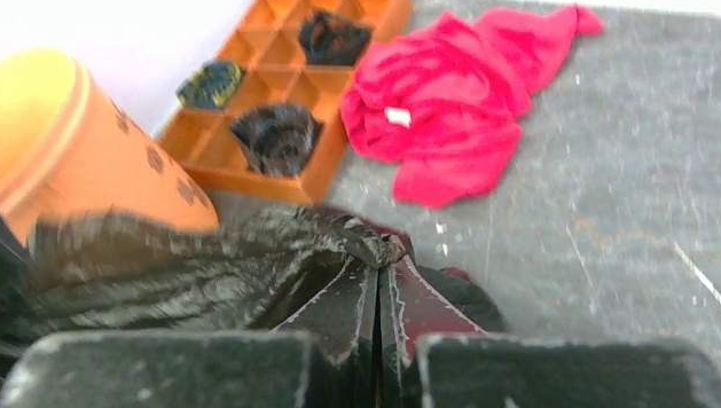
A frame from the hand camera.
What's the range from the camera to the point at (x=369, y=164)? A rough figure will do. It's roughly 0.58m from the lens.
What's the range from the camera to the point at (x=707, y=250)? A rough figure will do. It's roughly 0.40m from the lens.
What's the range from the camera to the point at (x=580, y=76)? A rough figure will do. It's roughly 0.54m from the lens.
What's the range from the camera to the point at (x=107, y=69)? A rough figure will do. It's roughly 0.77m from the lens.
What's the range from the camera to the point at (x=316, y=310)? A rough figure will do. It's roughly 0.09m from the lens.
